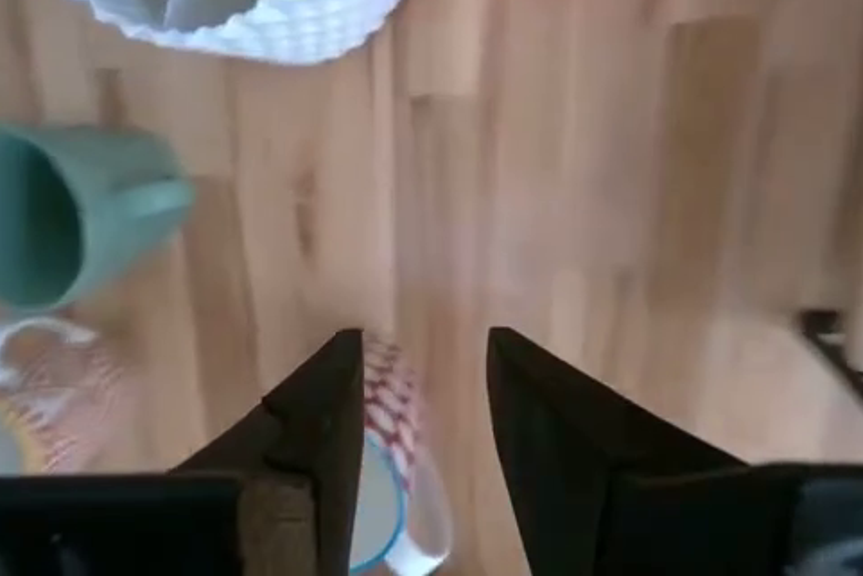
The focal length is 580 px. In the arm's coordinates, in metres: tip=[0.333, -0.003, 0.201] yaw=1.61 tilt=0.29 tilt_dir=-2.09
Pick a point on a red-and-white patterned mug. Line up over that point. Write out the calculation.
Red-and-white patterned mug: at (15, 422)
Where the gripper would land: (493, 211)
Gap right in the picture ≈ -0.225 m
Gap up in the picture ≈ -0.101 m
Picture right, in the arm's axes = (cos(yaw), sin(yaw)) = (cos(1.61), sin(1.61)) = (-0.039, 0.999)
Picture up, in the arm's axes = (-sin(yaw), cos(yaw)) = (-0.999, -0.039)
Move = gap right × picture right + gap up × picture up = -0.225 × (-0.039, 0.999) + (-0.101) × (-0.999, -0.039) = (0.110, -0.221) m
New position = tip + move = (0.333, -0.003) + (0.110, -0.221) = (0.443, -0.224) m
Length of the move = √(0.110² + (-0.221)²) = 0.247 m
Lined up before the move (within 0.02 m)? 0.247 ≥ 0.02, so no
